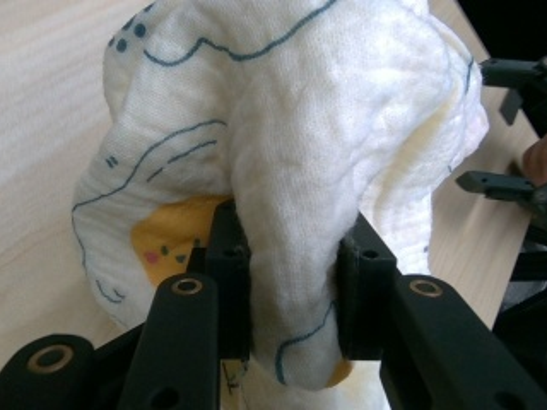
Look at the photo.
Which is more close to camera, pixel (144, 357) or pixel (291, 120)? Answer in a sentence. Measured from the camera, the closer of pixel (144, 357) and pixel (291, 120) is pixel (144, 357).
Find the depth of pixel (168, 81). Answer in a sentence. The estimated depth of pixel (168, 81) from the camera is 8.5 cm.
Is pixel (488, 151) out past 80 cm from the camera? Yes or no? No.
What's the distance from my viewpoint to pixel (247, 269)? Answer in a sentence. From where the picture was taken, pixel (247, 269) is about 8.0 cm away.
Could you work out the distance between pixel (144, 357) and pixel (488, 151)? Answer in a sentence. Between pixel (144, 357) and pixel (488, 151), the distance is 37.2 cm.
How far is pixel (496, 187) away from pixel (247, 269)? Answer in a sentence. Taking depth into account, pixel (496, 187) and pixel (247, 269) are 23.2 cm apart.
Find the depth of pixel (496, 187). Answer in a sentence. The picture puts pixel (496, 187) at a depth of 25.3 cm.
